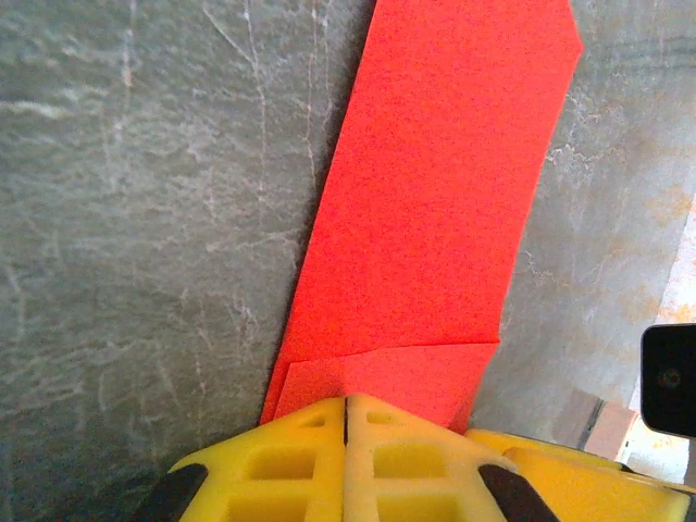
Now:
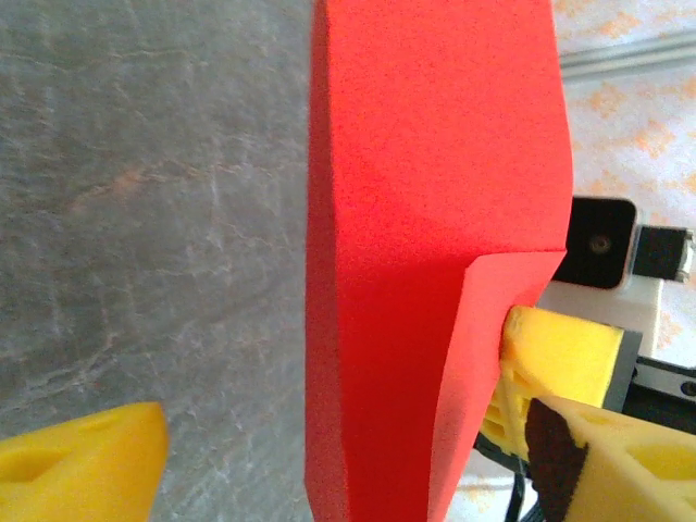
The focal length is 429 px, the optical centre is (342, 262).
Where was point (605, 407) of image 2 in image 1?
moved
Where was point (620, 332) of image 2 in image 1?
moved
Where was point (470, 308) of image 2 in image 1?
moved
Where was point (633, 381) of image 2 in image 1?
moved
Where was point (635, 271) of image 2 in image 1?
out of view
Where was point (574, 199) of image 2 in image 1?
moved
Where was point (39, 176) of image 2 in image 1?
[285, 152]
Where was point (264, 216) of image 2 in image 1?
[563, 237]
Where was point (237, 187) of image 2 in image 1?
[550, 187]
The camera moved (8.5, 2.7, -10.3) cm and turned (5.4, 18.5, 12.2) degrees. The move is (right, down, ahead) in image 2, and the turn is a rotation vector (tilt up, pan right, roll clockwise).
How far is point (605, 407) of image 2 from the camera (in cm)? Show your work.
In image 1: it moved, so can't triangulate
Estimated depth ≈ 12.8 cm
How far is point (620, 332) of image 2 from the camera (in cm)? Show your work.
In image 1: it moved, so can't triangulate
Estimated depth ≈ 12.7 cm
